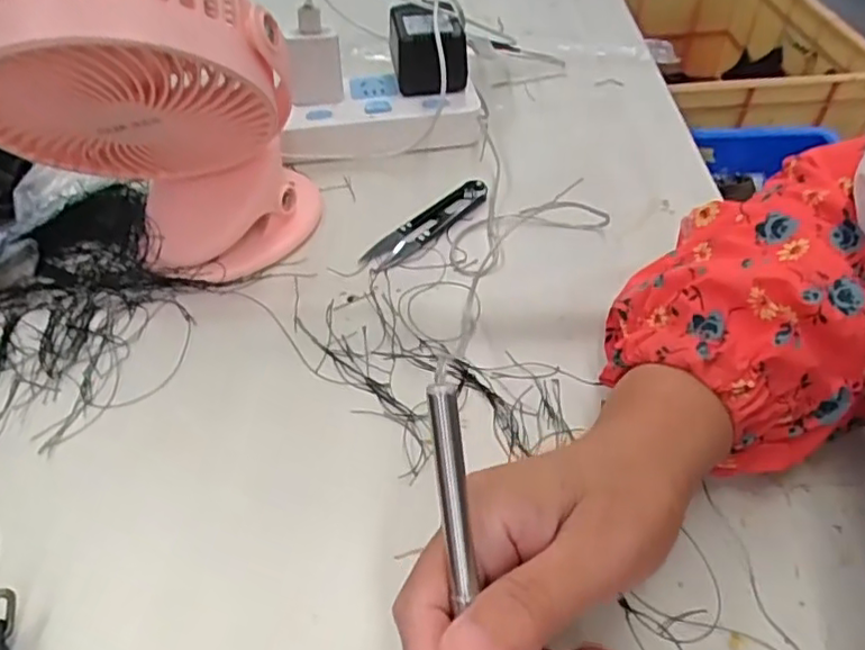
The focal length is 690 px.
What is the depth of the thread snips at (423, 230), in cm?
43.0
